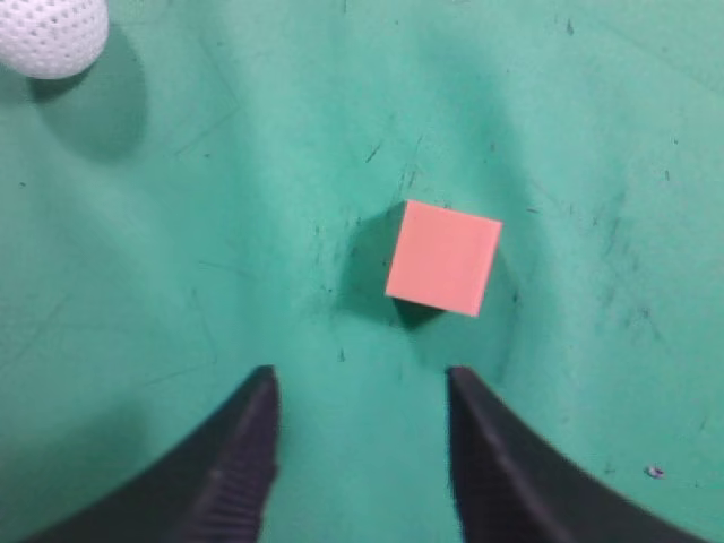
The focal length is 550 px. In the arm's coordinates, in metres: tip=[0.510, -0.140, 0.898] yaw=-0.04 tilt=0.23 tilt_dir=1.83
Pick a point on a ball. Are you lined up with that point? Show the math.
Ball: at (51, 34)
Spot straight below the gripper: (370, 275)
Offset right in the picture: about -0.095 m
Offset up in the picture: about 0.078 m
Picture right, in the arm's axes = (cos(yaw), sin(yaw)) = (cos(-0.04), sin(-0.04)) = (0.999, -0.040)
Picture up, in the arm's axes = (-sin(yaw), cos(yaw)) = (0.040, 0.999)
Move = offset right * picture right + offset up * picture up = -0.095 * (0.999, -0.040) + 0.078 * (0.040, 0.999) = (-0.092, 0.082) m
New position = tip + move = (0.510, -0.140) + (-0.092, 0.082) = (0.418, -0.058) m
Distance to move = sqrt((-0.092)^2 + 0.082^2) = 0.123 m
Lined up (within 0.02 m)? 0.123 >= 0.02, so no
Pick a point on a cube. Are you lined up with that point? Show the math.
Cube: at (444, 256)
Spot straight below the gripper: (370, 275)
Offset right in the picture: about 0.023 m
Offset up in the picture: about 0.014 m
Picture right, in the arm's axes = (cos(yaw), sin(yaw)) = (cos(-0.04), sin(-0.04)) = (0.999, -0.040)
Picture up, in the arm's axes = (-sin(yaw), cos(yaw)) = (0.040, 0.999)
Move = offset right * picture right + offset up * picture up = 0.023 * (0.999, -0.040) + 0.014 * (0.040, 0.999) = (0.024, 0.013) m
New position = tip + move = (0.510, -0.140) + (0.024, 0.013) = (0.534, -0.127) m
Distance to move = sqrt(0.024^2 + 0.013^2) = 0.027 m
Lined up (within 0.02 m)? 0.027 >= 0.02, so no
